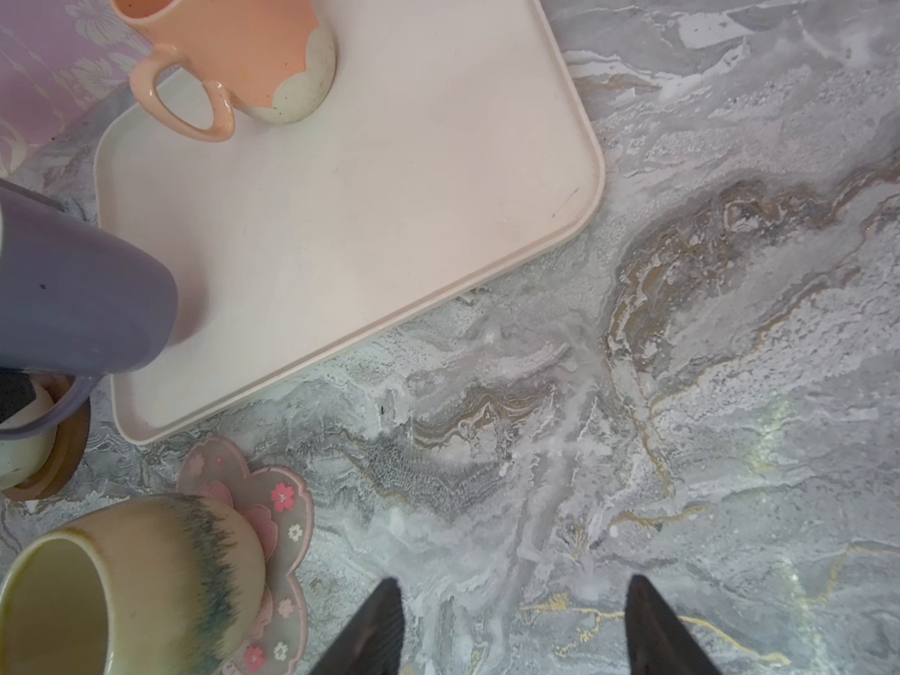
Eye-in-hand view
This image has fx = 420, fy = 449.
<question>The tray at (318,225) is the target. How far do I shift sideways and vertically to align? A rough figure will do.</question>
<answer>Left by 13 cm and up by 4 cm.</answer>
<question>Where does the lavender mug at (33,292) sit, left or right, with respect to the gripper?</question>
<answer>Left.</answer>
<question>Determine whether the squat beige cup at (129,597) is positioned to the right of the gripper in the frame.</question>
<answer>Nope.</answer>
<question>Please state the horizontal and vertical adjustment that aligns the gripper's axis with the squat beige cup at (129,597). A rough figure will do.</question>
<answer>Left by 16 cm and down by 8 cm.</answer>
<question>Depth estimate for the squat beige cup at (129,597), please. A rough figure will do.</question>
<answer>18 cm.</answer>
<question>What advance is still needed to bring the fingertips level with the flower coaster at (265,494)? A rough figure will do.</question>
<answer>15 cm.</answer>
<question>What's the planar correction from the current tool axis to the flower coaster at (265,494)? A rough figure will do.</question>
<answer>Left by 16 cm and down by 11 cm.</answer>
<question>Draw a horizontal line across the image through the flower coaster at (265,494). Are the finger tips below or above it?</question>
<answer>Below.</answer>
